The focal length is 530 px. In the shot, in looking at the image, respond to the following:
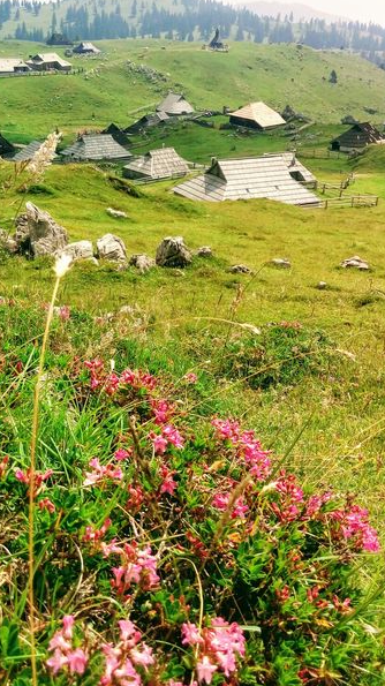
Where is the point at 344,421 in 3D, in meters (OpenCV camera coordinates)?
(2.11, 1.07, 7.54)

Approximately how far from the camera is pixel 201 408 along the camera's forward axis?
4.87 m

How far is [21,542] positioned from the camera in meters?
2.45

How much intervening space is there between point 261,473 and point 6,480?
1397 millimetres

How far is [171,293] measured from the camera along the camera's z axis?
54.7 feet

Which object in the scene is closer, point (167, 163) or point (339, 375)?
point (339, 375)

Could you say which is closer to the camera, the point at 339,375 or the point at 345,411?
the point at 345,411

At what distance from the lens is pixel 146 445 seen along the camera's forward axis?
3.20 m

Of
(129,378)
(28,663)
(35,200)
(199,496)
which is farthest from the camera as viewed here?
(35,200)

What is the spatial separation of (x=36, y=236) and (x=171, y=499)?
769 inches

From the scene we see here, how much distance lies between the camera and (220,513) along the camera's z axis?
9.08 ft

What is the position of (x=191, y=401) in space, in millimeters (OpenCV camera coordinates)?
(-8, 521, 4822)

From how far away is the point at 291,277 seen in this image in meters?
21.5

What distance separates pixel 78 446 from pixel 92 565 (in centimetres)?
71

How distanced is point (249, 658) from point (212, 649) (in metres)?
0.30

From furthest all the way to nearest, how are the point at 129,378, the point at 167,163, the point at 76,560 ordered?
the point at 167,163, the point at 129,378, the point at 76,560

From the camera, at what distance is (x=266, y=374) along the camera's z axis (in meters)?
9.59

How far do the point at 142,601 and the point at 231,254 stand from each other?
23678 mm

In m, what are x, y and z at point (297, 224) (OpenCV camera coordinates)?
(7.77, -8.82, 38.71)

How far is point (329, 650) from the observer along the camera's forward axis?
241 centimetres

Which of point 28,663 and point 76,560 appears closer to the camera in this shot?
point 28,663

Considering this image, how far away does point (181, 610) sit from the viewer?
222 centimetres

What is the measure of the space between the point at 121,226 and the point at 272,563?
1148 inches
